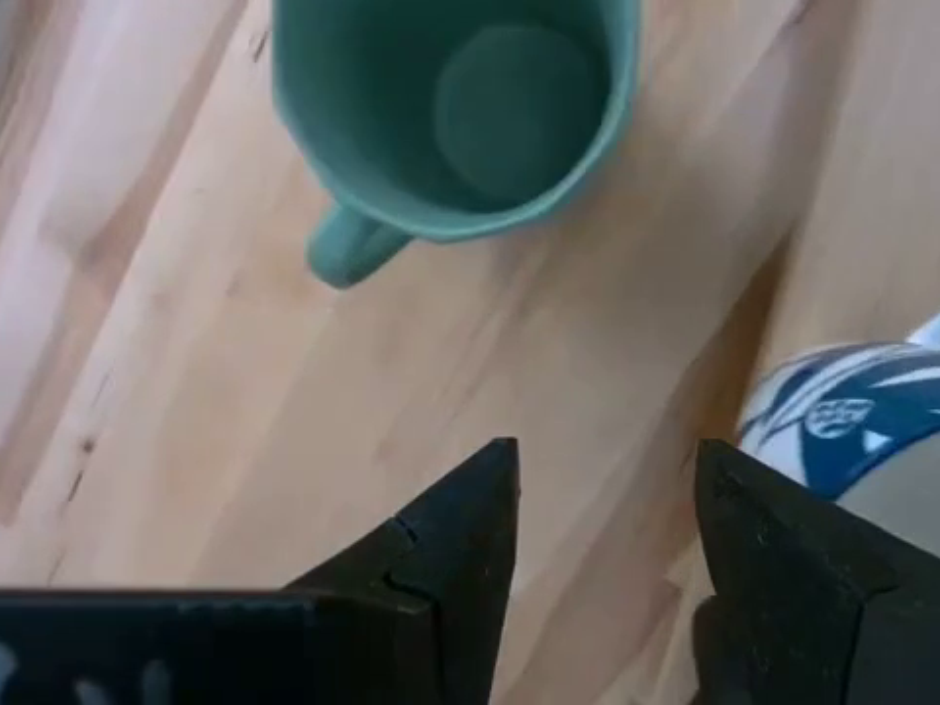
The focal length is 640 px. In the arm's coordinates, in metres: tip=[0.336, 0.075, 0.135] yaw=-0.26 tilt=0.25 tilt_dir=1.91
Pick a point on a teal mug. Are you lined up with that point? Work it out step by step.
Teal mug: pixel (453, 108)
Spot straight below the gripper: (637, 354)
Offset right in the picture ~ -0.068 m
Offset up in the picture ~ 0.093 m
Picture right, in the arm's axes = (cos(yaw), sin(yaw)) = (cos(-0.26), sin(-0.26)) = (0.966, -0.257)
Picture up, in the arm's axes = (-sin(yaw), cos(yaw)) = (0.257, 0.966)
Move = offset right * picture right + offset up * picture up = -0.068 * (0.966, -0.257) + 0.093 * (0.257, 0.966) = (-0.042, 0.107) m
Goal = tip + move = (0.336, 0.075) + (-0.042, 0.107) = (0.294, 0.182) m
Length of the move = sqrt((-0.042)**2 + 0.107**2) = 0.115 m
Lined up (within 0.02 m)? 0.115 >= 0.02, so no
